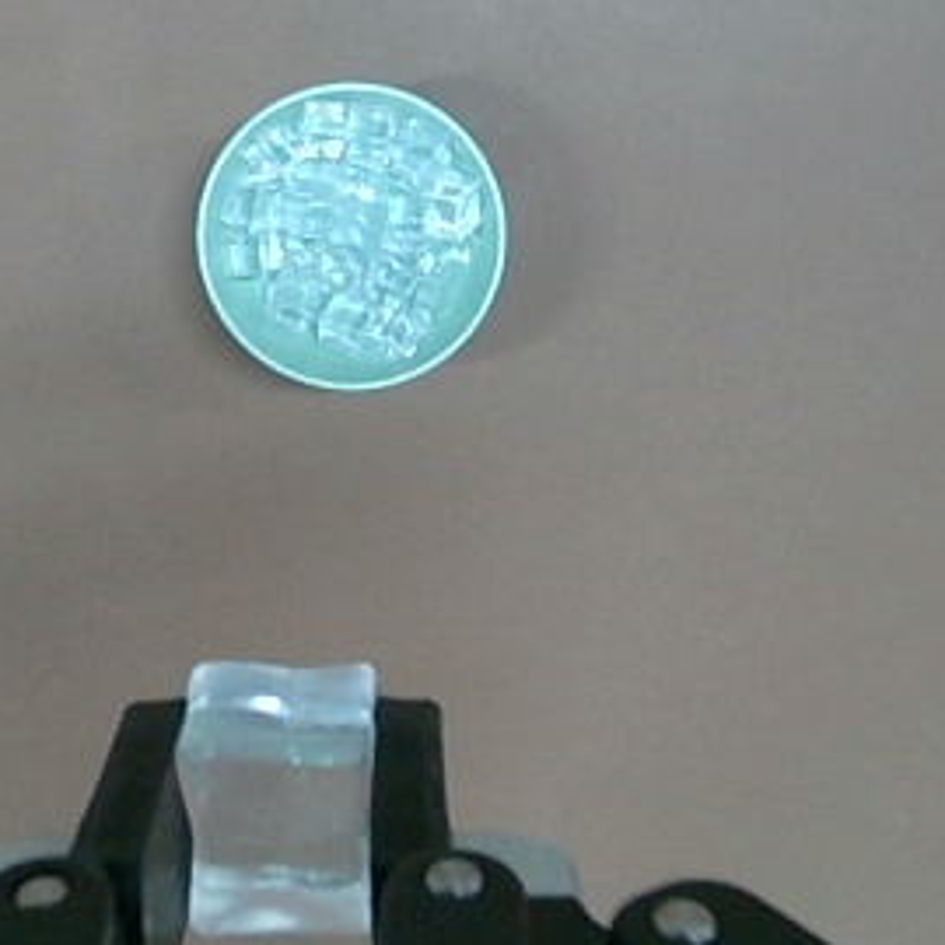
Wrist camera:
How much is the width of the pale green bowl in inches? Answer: I'd say 5.3 inches.
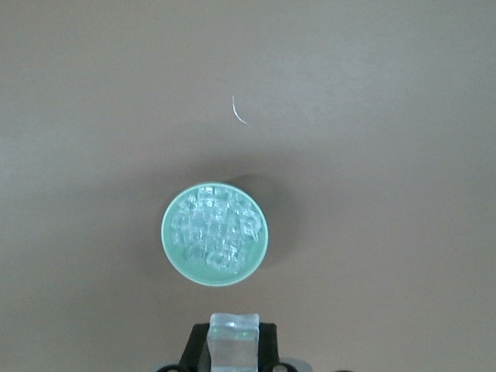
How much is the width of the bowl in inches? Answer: I'd say 5.3 inches.
